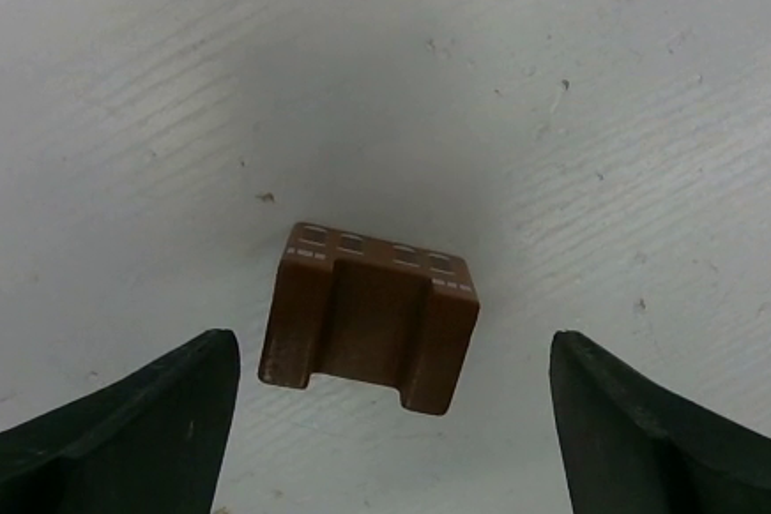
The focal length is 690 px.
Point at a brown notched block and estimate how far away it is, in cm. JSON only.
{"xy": [370, 322], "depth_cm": 15.5}
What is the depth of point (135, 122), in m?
0.165
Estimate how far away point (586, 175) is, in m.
0.179
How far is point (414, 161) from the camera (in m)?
0.174
